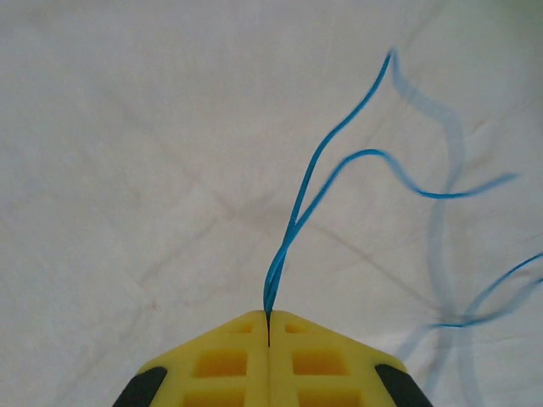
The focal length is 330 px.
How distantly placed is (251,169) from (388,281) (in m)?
0.116

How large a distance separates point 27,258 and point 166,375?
0.208 m

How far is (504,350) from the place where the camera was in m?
0.217

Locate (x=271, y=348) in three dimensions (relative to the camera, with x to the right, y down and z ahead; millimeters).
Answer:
(1, 30, 69)

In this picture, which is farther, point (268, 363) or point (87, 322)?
point (87, 322)

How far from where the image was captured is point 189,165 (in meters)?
0.219

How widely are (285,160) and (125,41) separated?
133 millimetres

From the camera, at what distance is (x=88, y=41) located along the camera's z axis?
0.220m

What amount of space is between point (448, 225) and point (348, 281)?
7.6 centimetres

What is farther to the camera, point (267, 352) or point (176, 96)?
point (176, 96)

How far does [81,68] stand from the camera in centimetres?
21.9

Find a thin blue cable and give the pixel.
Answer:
(327,185)

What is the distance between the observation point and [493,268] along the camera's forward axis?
8.59 inches

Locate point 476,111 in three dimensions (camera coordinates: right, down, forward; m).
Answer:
(0.140, -0.062, 0.221)

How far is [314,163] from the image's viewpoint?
0.219 metres

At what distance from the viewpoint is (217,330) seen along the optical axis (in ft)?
0.259

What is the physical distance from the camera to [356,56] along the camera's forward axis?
22.1 centimetres
